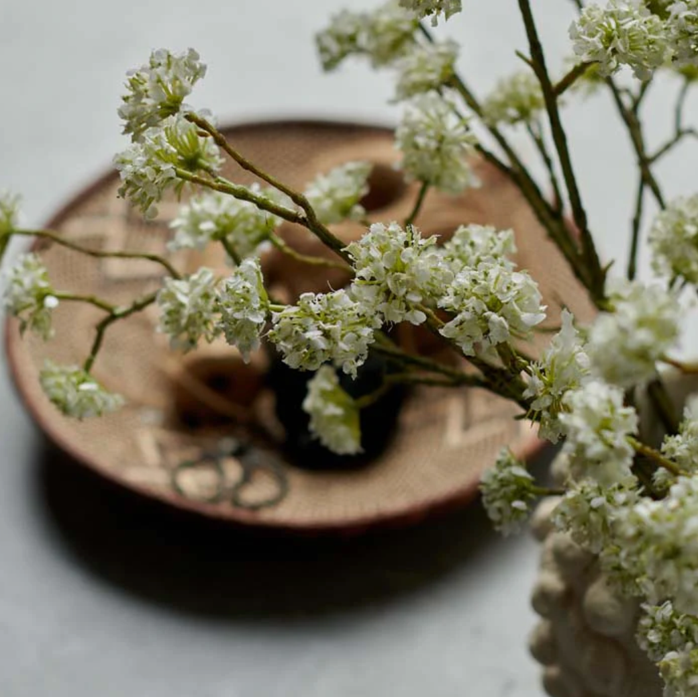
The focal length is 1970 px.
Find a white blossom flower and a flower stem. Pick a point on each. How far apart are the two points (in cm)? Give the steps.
White blossom flower: at (556, 378), depth ≈ 81.5 cm
Flower stem: at (97, 252), depth ≈ 95.1 cm
Difference across the image ≈ 21.5 cm
Depth difference = 95.1 - 81.5 = 13.6 cm
Straight-line distance = sqrt(difference across the image^2 + depth difference^2) = sqrt(21.5^2 + 13.6^2) = 25.4 cm
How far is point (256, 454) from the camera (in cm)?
141.8
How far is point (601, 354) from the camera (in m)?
0.722
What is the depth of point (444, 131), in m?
0.974
